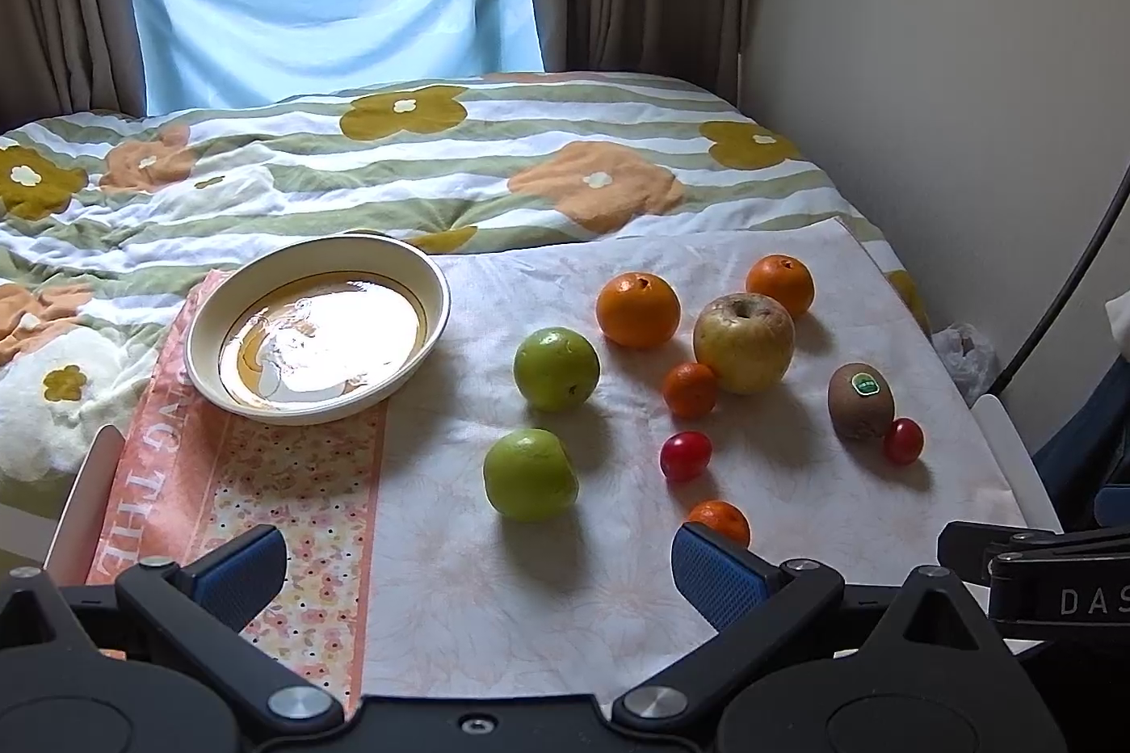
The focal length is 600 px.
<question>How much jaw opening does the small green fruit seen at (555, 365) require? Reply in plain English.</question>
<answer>About 54 mm.</answer>
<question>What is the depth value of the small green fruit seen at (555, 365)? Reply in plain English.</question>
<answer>That's 363 mm.</answer>
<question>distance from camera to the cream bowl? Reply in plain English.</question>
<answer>The camera is 477 mm from the cream bowl.</answer>
